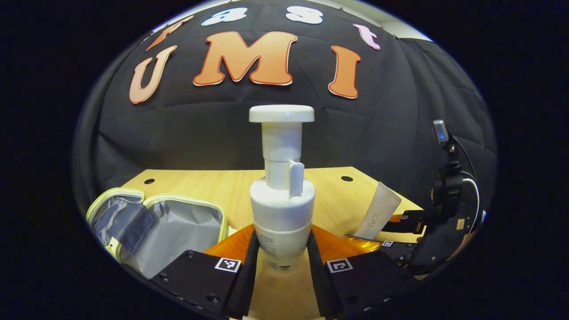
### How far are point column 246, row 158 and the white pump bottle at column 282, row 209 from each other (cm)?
55.9 cm

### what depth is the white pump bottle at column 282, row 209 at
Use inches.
3.1 in

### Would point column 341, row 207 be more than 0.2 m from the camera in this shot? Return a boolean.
True

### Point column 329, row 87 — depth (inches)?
19.6 in

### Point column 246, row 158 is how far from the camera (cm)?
60.9 cm

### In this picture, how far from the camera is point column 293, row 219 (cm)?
8.4 cm

